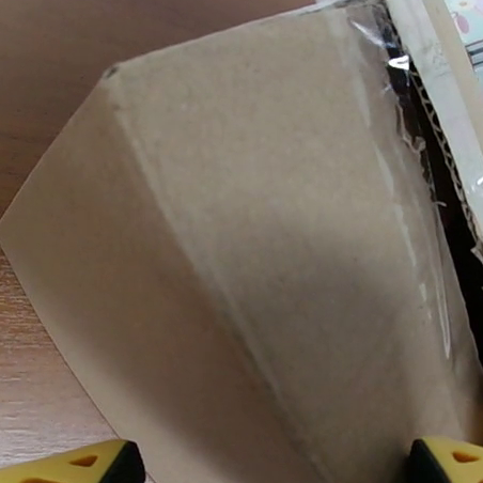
For alignment with the cardboard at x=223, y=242, how should the TCP move across and up or down in its own frame?
Answer:
12 millimetres left, then 47 millimetres up.
distance camera the cardboard
Answer:
79 millimetres.
